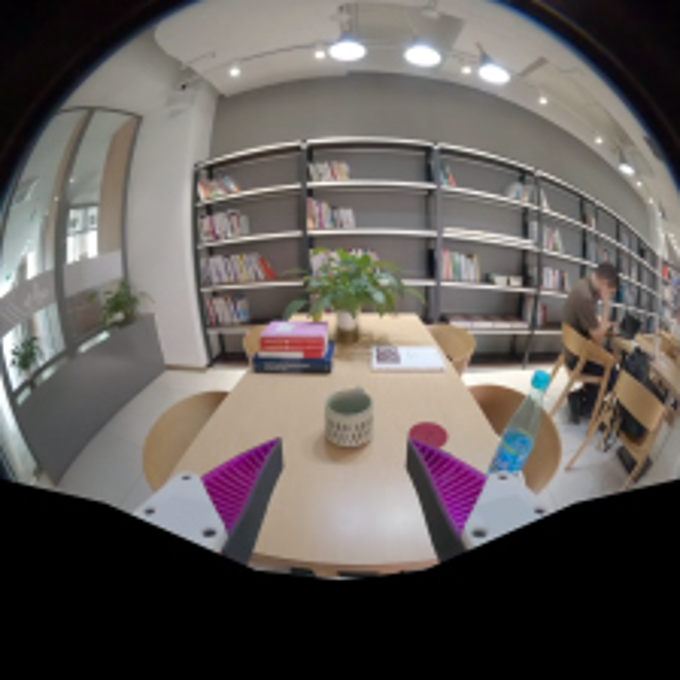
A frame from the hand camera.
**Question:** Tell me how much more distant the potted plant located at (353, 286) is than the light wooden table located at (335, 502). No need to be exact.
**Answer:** about 0.49 meters

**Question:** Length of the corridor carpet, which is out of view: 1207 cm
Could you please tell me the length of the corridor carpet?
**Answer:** The corridor carpet is 1207 cm long.

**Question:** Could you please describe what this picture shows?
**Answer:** A gripper with two fingers reaches towards a patterned cup on a table that also holds books, a plant and a bottle, with bookshelves and a seated person in the background.

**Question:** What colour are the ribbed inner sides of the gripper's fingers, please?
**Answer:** They are purple.

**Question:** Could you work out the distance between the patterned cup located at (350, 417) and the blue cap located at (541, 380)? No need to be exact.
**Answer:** about 0.34 meters

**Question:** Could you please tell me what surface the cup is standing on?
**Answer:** The cup is standing on a light wooden table.

